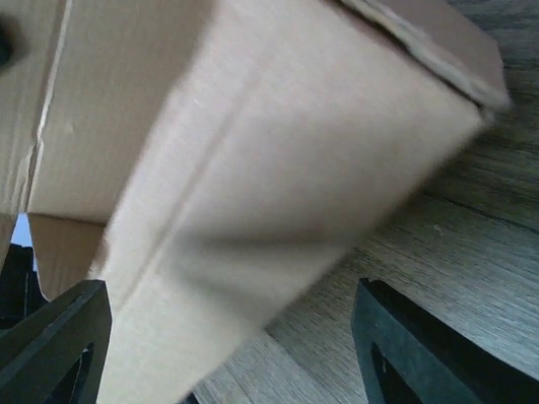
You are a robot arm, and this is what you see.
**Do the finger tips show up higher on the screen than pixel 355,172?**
no

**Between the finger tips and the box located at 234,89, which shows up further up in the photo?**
the box located at 234,89

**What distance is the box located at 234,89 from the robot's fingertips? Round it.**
5 centimetres

